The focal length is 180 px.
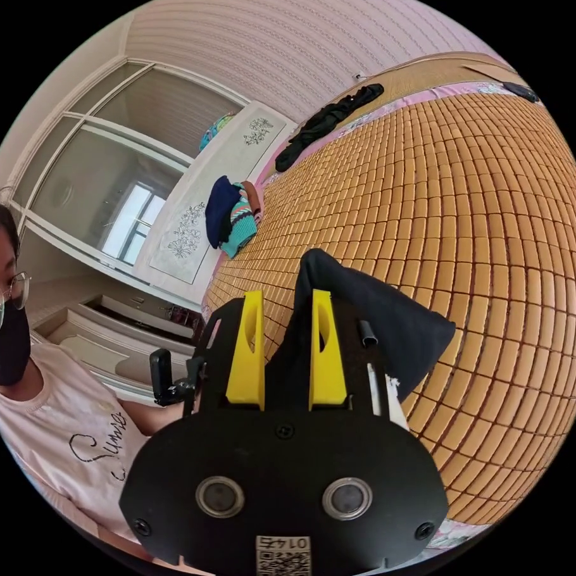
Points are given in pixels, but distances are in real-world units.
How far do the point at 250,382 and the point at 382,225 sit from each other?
0.31m

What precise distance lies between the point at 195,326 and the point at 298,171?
3.58m

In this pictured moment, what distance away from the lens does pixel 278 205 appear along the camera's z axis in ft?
2.22

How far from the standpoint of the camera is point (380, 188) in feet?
0.97

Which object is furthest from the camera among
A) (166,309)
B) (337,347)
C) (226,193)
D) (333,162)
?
(166,309)

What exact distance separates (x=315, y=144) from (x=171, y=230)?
1006 mm

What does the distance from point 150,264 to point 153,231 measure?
0.722 ft

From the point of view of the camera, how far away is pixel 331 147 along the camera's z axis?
0.53m

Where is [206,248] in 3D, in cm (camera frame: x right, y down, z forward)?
(-55.4, -26.9, 111.0)

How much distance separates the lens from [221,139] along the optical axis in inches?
41.35

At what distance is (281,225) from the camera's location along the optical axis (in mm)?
563

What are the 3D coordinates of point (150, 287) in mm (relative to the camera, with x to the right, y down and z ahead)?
(-967, -10, 1026)

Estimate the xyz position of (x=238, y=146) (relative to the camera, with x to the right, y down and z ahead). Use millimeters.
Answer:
(-387, -1121, 1114)

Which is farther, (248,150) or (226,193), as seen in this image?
(248,150)

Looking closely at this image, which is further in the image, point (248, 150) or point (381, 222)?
point (248, 150)

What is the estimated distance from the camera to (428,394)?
130 millimetres

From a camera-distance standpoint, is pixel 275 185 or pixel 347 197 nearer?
pixel 347 197

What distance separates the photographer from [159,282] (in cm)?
100.2

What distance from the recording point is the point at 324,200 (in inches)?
16.97

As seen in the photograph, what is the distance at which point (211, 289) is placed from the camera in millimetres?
1021

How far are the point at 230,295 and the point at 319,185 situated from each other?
0.51m

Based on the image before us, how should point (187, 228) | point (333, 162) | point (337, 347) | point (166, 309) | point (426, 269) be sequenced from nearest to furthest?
point (337, 347), point (426, 269), point (333, 162), point (187, 228), point (166, 309)

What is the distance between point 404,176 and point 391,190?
0.04m
